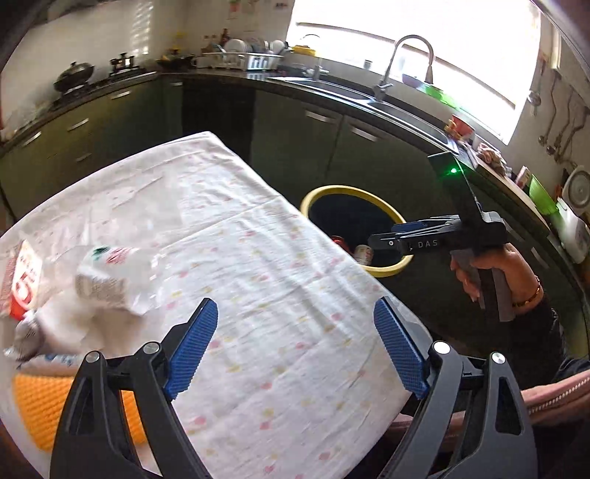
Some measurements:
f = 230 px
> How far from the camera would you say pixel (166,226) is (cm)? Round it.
26
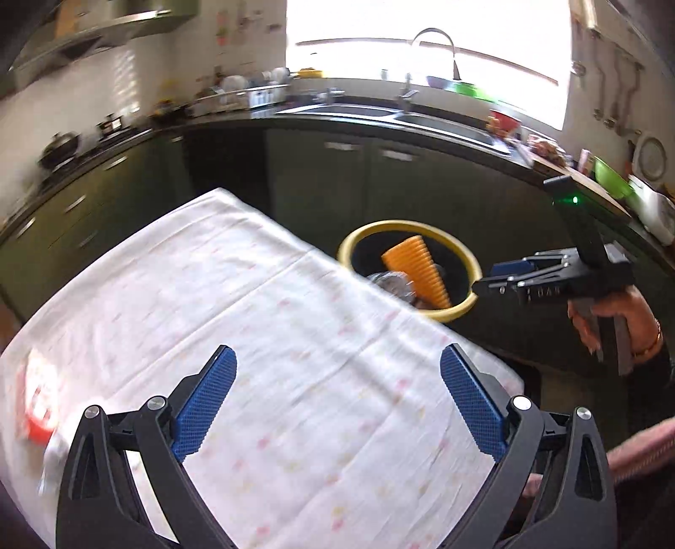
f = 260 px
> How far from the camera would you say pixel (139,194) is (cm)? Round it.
111
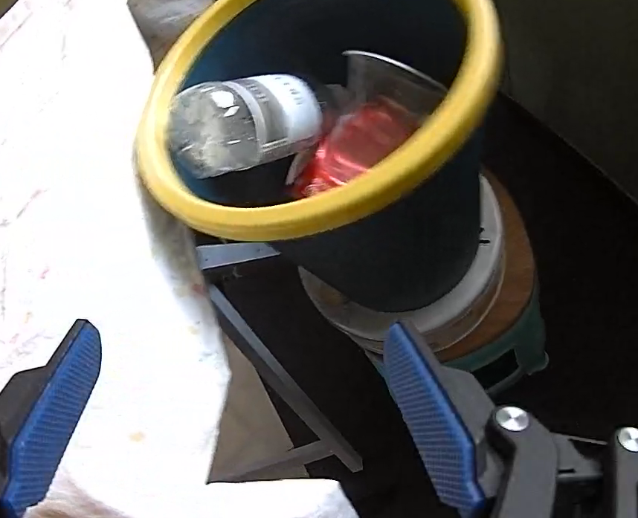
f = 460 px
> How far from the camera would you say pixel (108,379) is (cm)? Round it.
17
